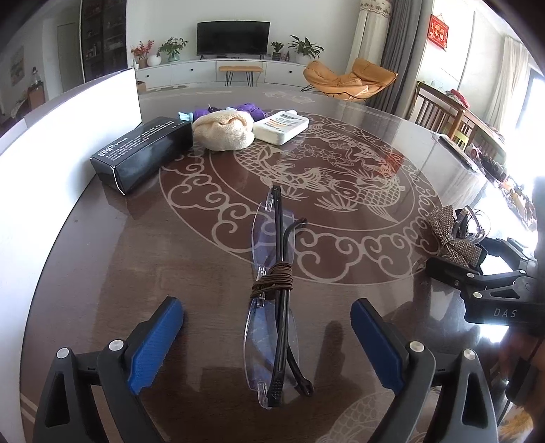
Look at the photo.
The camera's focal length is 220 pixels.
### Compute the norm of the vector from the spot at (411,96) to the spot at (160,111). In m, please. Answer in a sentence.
The straight-line distance between the spot at (411,96) and the spot at (160,111) is 2.517 meters.

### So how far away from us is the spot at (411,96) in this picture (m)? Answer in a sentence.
In this image, the depth of the spot at (411,96) is roughly 1.728 meters.

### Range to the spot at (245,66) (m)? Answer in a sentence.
The camera sees the spot at (245,66) at a depth of 2.052 meters.

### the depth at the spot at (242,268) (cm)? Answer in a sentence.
The spot at (242,268) lies at roughly 13.5 centimeters from the camera.

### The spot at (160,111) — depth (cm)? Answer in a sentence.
Seen from the camera, the spot at (160,111) lies at a depth of 32.2 centimeters.

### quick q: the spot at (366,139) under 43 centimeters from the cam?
yes

